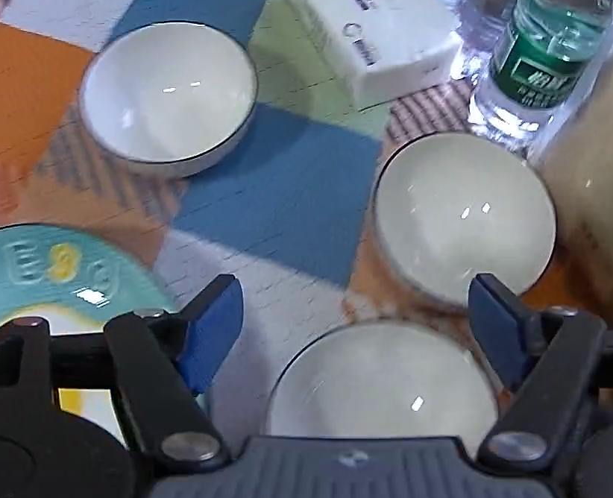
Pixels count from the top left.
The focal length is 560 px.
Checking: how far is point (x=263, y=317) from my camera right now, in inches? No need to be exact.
About 14 in.
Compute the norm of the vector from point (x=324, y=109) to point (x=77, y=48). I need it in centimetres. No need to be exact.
About 22 cm.
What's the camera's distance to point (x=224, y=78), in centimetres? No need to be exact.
About 37 cm.
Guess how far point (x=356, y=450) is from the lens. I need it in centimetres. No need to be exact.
About 7 cm.
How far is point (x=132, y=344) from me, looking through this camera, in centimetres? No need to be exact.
About 9 cm.
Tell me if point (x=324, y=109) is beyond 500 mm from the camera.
No.
